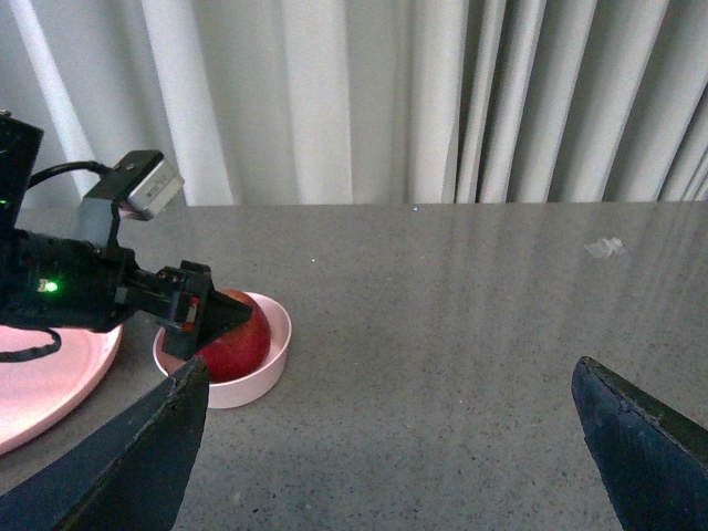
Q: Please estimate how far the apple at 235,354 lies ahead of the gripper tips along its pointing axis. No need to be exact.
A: 20 cm ahead.
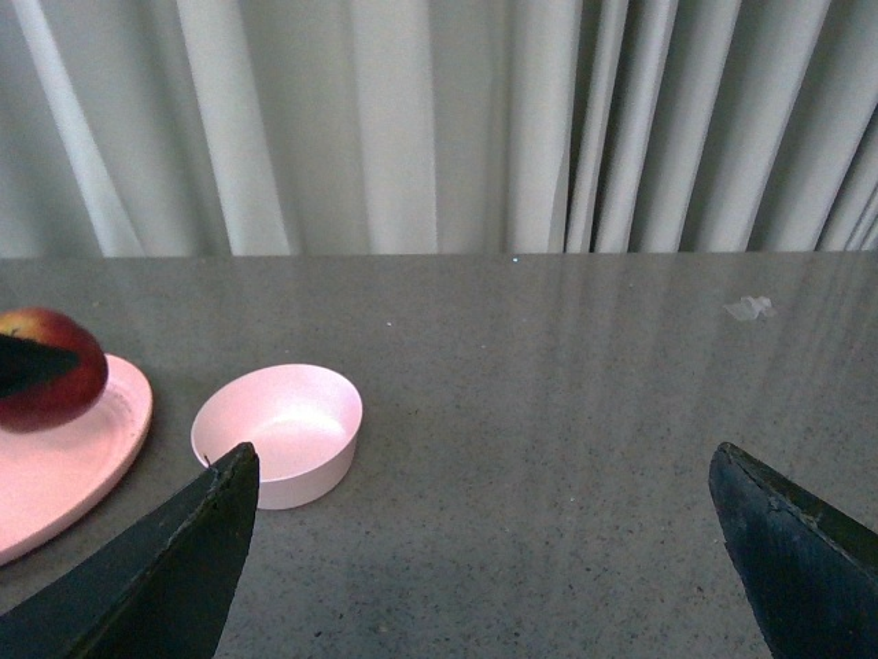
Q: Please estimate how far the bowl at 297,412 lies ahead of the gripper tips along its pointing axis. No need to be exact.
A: 27 cm ahead.
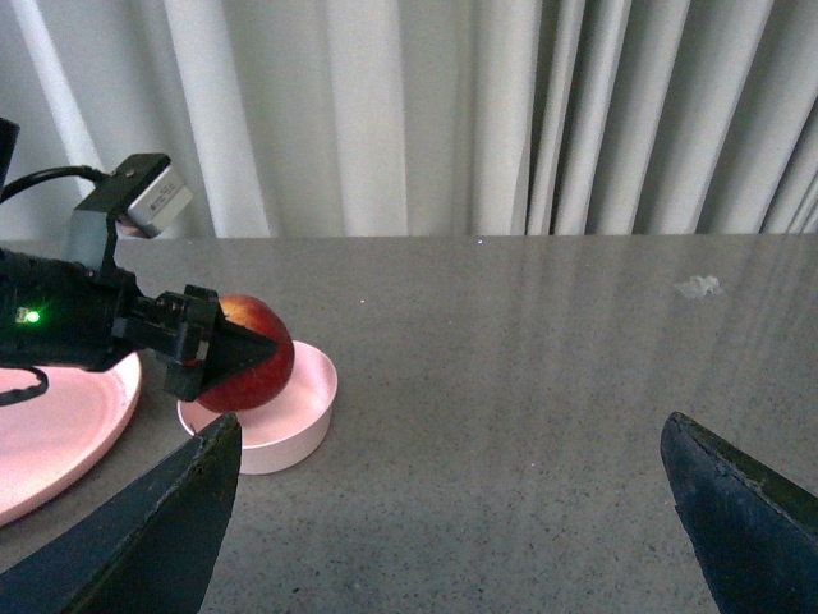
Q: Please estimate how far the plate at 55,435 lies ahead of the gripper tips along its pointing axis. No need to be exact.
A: 22 cm ahead.
